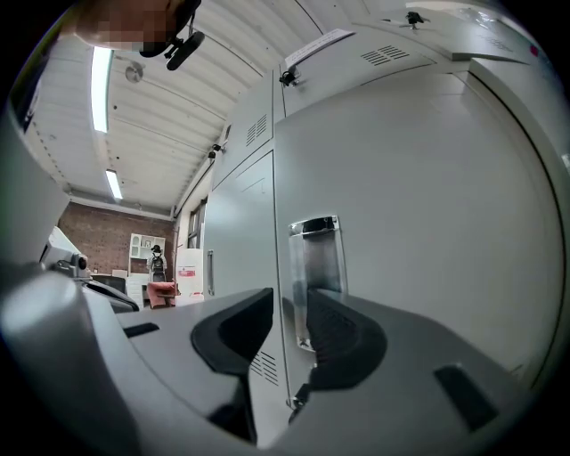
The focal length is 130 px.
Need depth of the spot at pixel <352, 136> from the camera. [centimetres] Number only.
12.4

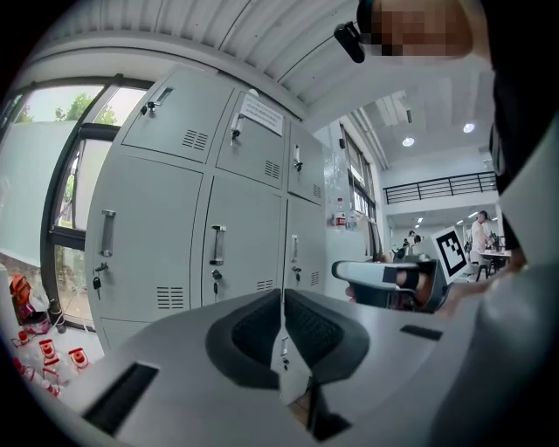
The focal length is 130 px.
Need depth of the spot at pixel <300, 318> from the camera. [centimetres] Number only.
8.3

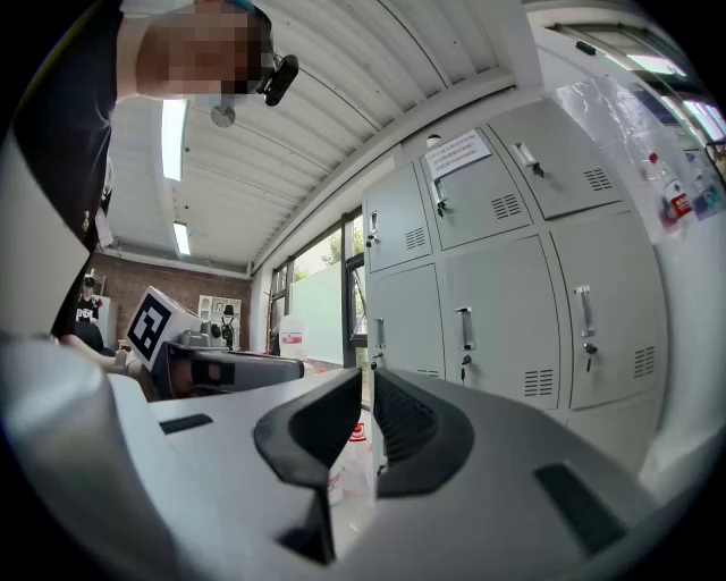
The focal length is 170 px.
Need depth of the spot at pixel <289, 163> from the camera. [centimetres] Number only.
164.7

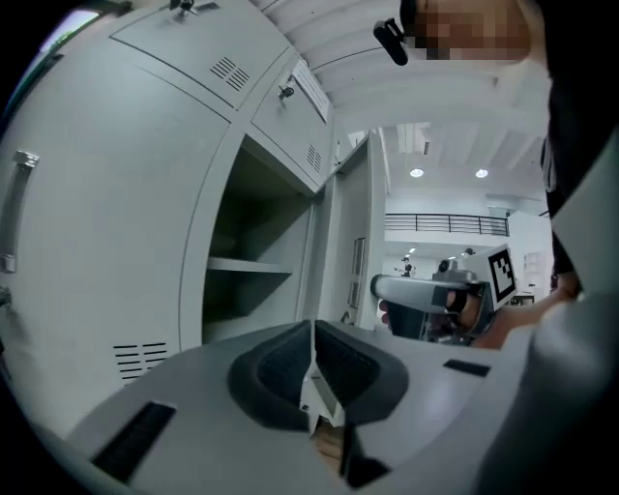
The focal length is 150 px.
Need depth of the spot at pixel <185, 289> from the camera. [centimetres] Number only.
14.5

